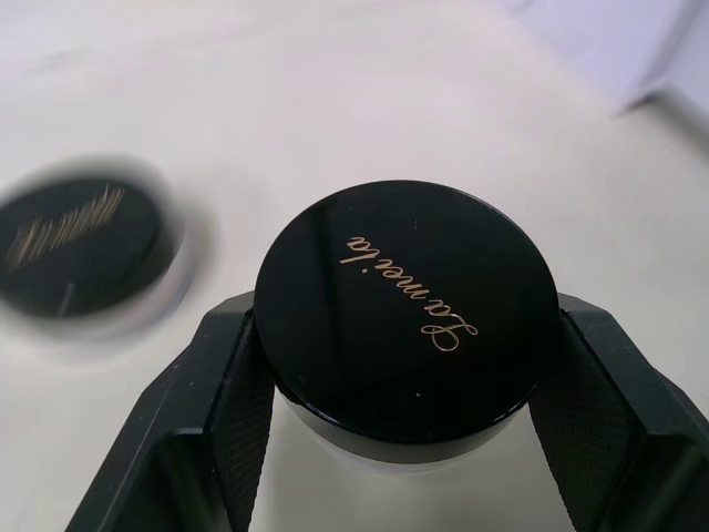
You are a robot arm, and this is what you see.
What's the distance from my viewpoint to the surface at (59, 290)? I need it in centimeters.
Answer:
Roughly 10.9 cm from the viewpoint.
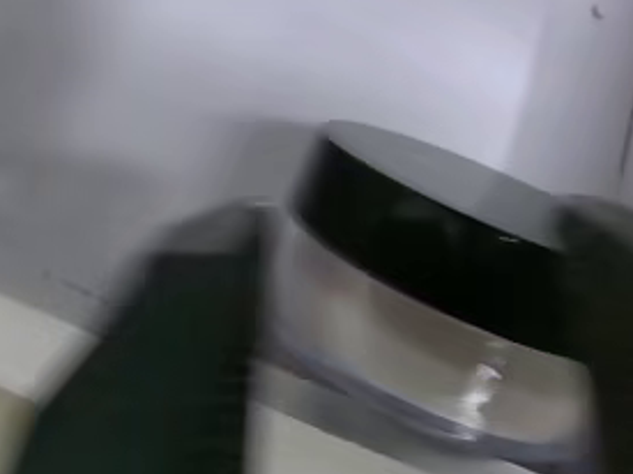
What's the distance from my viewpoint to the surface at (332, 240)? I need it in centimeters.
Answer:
Roughly 10.7 cm from the viewpoint.
